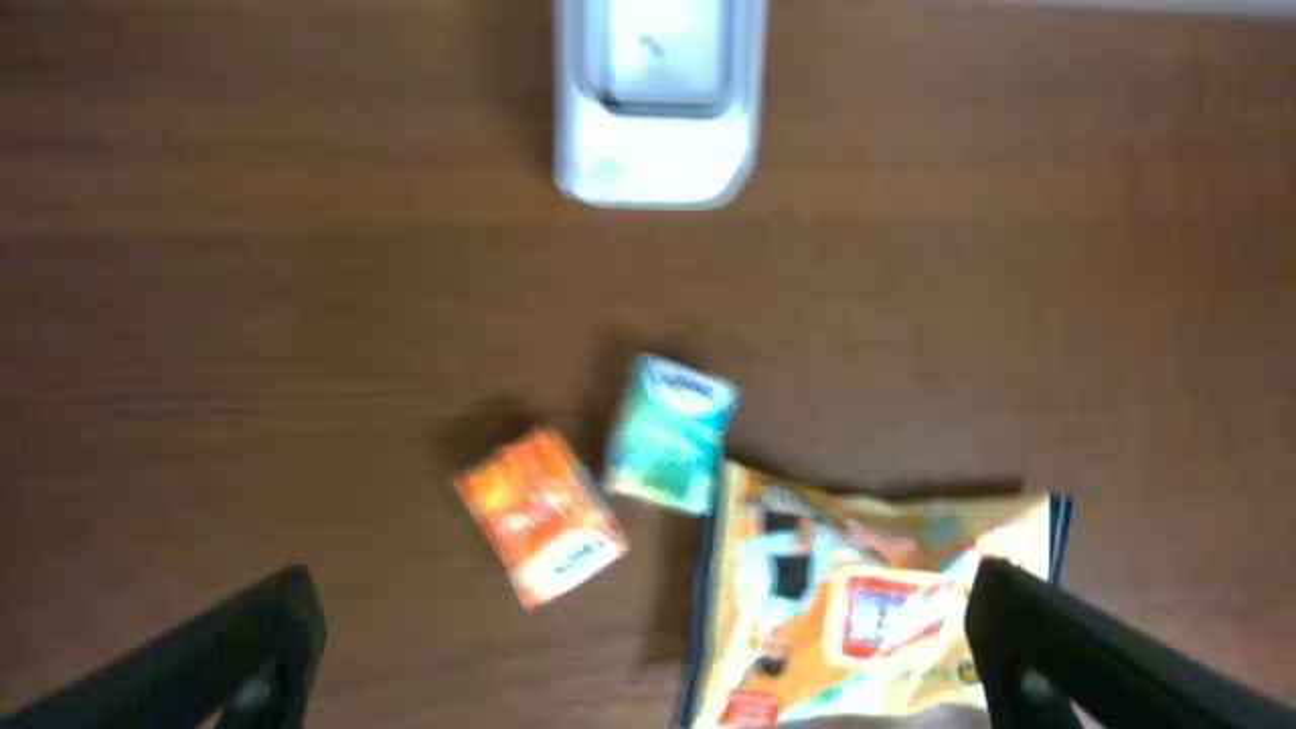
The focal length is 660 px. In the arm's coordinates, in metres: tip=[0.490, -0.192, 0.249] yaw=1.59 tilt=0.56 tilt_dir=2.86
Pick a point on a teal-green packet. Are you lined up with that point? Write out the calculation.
Teal-green packet: at (681, 403)
Going straight down, the gripper lands at: (559, 470)
Error right in the picture ≈ 0.060 m
Error up in the picture ≈ 0.033 m
Picture right, in the arm's axes = (cos(yaw), sin(yaw)) = (cos(1.59), sin(1.59)) = (-0.019, 1.000)
Picture up, in the arm's axes = (-sin(yaw), cos(yaw)) = (-1.000, -0.019)
Move = error right × picture right + error up × picture up = 0.060 × (-0.019, 1.000) + 0.033 × (-1.000, -0.019) = (-0.034, 0.059) m
Target = tip + move = (0.490, -0.192) + (-0.034, 0.059) = (0.456, -0.133) m
Distance to move = √((-0.034)² + 0.059²) = 0.068 m
Lined up (within 0.02 m)? 0.068 ≥ 0.02, so no
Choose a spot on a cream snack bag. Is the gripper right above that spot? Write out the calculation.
Cream snack bag: at (835, 574)
Going straight down, the gripper lands at: (559, 470)
Error right in the picture ≈ 0.135 m
Error up in the picture ≈ -0.051 m
Picture right, in the arm's axes = (cos(yaw), sin(yaw)) = (cos(1.59), sin(1.59)) = (-0.019, 1.000)
Picture up, in the arm's axes = (-sin(yaw), cos(yaw)) = (-1.000, -0.019)
Move = error right × picture right + error up × picture up = 0.135 × (-0.019, 1.000) + (-0.051) × (-1.000, -0.019) = (0.048, 0.136) m
Target = tip + move = (0.490, -0.192) + (0.048, 0.136) = (0.538, -0.056) m
Distance to move = √(0.048² + 0.136²) = 0.144 m
Lined up (within 0.02 m)? 0.144 ≥ 0.02, so no
